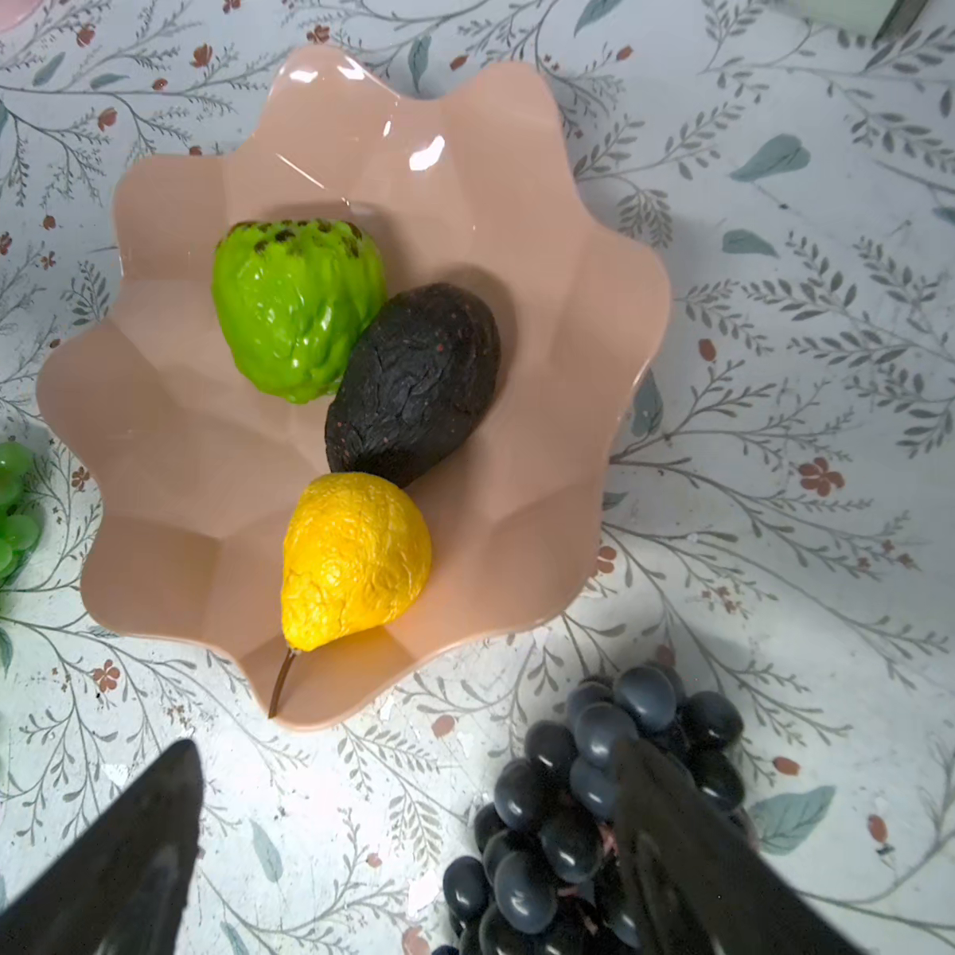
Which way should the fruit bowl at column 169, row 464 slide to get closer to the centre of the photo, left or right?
right
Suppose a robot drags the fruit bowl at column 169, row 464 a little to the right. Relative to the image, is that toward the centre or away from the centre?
toward the centre
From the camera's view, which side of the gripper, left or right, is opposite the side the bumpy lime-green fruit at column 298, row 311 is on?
right
